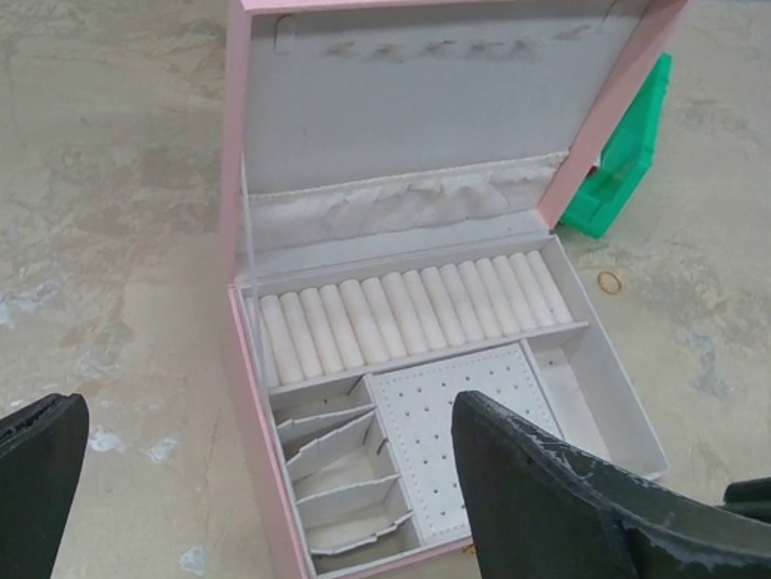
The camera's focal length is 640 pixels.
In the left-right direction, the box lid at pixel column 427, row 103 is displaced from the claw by 7.3 centimeters to the right.
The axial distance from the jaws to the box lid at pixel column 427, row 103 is 21.0 centimeters.
